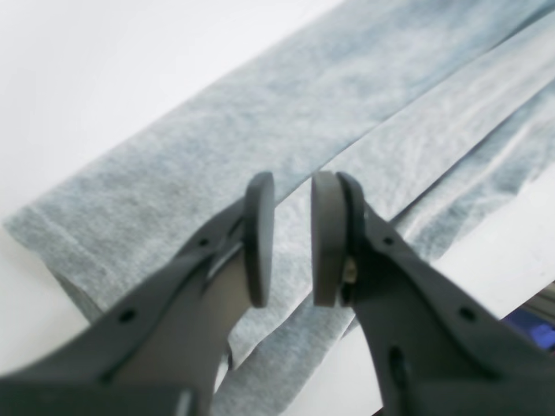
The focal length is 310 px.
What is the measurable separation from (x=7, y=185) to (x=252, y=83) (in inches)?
7.08

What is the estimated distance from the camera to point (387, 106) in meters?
0.229

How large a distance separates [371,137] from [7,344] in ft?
0.957

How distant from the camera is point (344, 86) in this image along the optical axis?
230mm

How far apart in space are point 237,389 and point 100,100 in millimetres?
217

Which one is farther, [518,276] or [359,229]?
[518,276]

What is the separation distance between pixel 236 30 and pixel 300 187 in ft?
0.390

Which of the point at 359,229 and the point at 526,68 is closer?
the point at 359,229

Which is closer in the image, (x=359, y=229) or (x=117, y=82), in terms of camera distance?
(x=359, y=229)

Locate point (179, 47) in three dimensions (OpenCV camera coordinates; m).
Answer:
(-0.067, -0.111, 0.224)

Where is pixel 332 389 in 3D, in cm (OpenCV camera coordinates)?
(4.1, 13.4, 22.8)

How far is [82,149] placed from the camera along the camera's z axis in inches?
8.79

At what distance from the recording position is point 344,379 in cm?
22.9

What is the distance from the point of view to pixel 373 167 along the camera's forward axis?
8.77 inches

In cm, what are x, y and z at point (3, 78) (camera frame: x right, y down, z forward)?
(-18.1, -8.6, 22.1)

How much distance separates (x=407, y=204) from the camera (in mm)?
221

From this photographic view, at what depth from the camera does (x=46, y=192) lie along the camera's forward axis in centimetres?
22.3

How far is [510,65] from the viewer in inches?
8.66

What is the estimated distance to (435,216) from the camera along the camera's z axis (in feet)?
0.736

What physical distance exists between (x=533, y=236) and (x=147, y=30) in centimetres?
31.8

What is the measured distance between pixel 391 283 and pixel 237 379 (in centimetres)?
17.8
